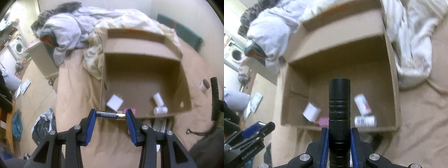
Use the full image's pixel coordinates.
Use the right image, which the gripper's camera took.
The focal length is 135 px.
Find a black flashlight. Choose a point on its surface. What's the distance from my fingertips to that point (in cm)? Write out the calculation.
Where the fingertips would meet: at (341, 134), depth ≈ 12.9 cm
Black flashlight: at (339, 121), depth ≈ 10.9 cm
Forward = object depth - fingertip depth = 10.9 - 12.9 = -2.0 cm
Right of the fingertips ≈ -0.2 cm
Down from the fingertips ≈ -1.7 cm
Straight-line distance = √(forward² + right² + down²) = √((-2.0)² + (-0.2)² + (-1.7)²) = 2.6 cm
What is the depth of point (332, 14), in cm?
38.5
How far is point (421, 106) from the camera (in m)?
0.269
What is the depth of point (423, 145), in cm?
22.9
